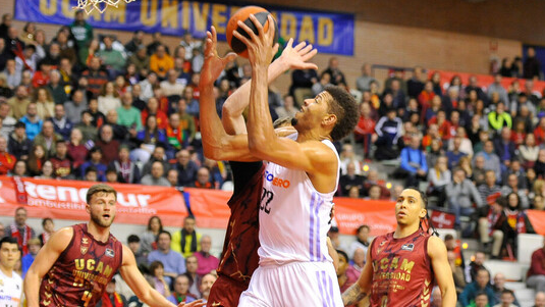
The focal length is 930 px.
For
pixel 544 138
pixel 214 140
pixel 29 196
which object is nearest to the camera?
pixel 214 140

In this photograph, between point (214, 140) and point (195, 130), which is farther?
point (195, 130)

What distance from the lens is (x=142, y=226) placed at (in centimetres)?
1496

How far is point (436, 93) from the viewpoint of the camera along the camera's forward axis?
20942 mm

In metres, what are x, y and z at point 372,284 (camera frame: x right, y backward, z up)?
(0.83, -7.75, -1.08)

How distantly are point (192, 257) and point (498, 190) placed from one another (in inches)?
289

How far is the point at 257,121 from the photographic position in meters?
5.13

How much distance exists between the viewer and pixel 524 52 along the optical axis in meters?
26.1

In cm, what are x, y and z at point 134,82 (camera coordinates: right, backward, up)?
(-270, -1827, 140)

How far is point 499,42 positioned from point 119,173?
45.2 ft

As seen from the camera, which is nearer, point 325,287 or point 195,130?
point 325,287

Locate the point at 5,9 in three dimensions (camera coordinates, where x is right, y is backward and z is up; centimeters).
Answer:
(-594, -2070, 320)

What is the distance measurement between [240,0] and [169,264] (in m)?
10.8

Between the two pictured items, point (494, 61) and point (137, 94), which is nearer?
point (137, 94)

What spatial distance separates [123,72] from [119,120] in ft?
6.74

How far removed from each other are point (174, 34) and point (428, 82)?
241 inches

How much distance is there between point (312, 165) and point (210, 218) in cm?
1022

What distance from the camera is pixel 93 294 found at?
298 inches

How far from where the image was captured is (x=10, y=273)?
31.8 ft

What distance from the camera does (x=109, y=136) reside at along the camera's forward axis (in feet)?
52.5

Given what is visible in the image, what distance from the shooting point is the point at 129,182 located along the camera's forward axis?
618 inches

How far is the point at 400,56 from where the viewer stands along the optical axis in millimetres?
24569

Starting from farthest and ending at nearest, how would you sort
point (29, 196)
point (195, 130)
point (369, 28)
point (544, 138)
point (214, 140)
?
point (369, 28), point (544, 138), point (195, 130), point (29, 196), point (214, 140)
